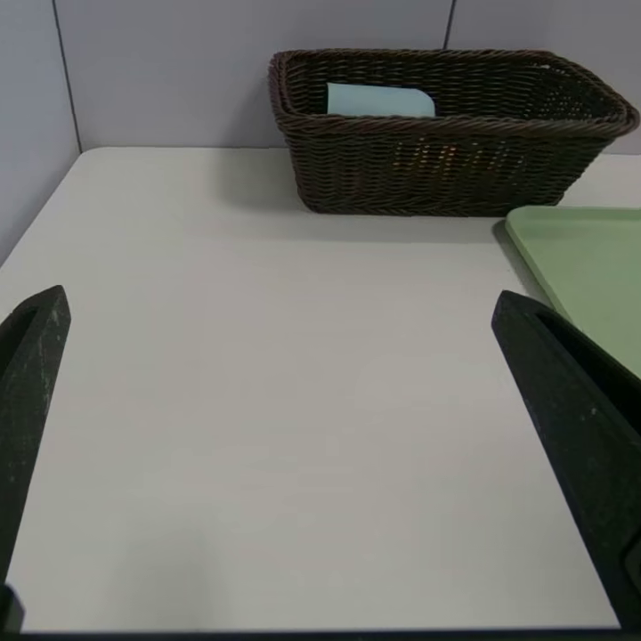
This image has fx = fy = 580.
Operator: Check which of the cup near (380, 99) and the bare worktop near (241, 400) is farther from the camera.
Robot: The cup.
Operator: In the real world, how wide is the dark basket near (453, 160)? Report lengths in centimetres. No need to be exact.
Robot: Around 27 centimetres.
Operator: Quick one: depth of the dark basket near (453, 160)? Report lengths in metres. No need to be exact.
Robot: Around 0.48 metres.
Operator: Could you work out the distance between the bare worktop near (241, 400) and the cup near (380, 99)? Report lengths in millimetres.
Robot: Around 359 millimetres.
